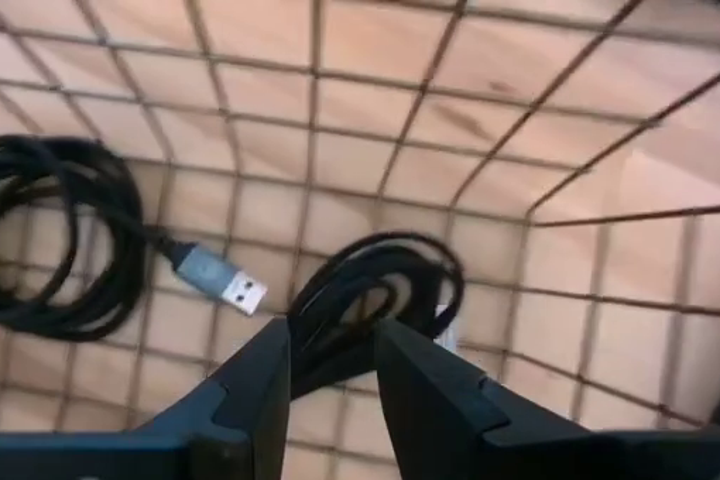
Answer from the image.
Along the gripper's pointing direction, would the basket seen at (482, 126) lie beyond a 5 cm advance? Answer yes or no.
Yes

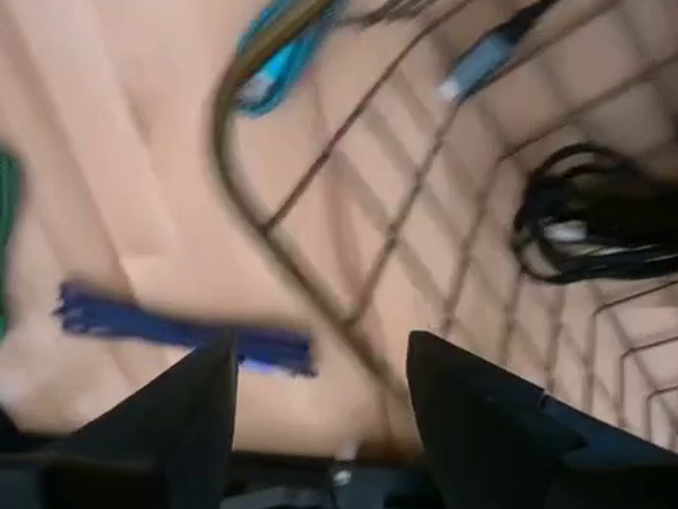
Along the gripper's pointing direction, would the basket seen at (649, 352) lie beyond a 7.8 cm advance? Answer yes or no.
Yes

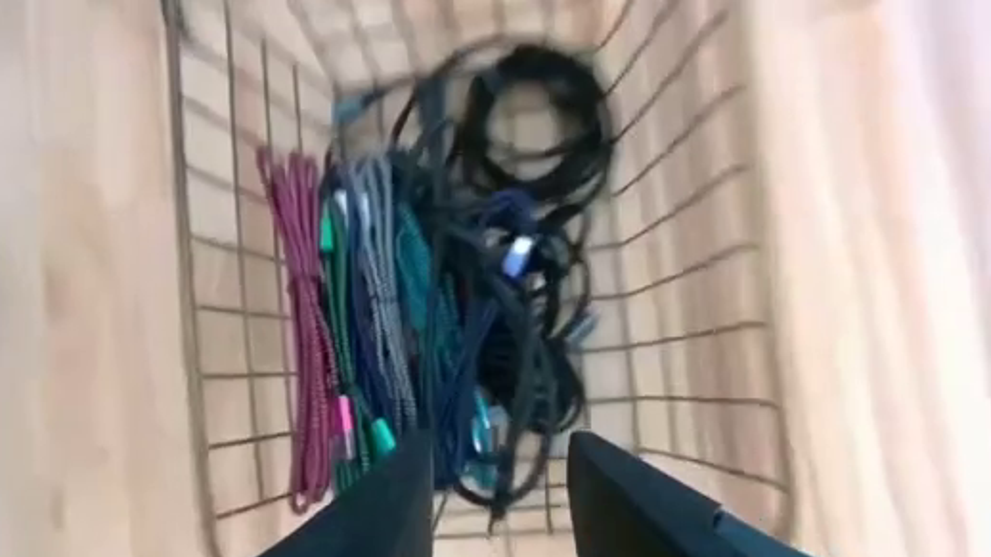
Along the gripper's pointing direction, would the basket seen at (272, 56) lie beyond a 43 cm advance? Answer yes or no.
No

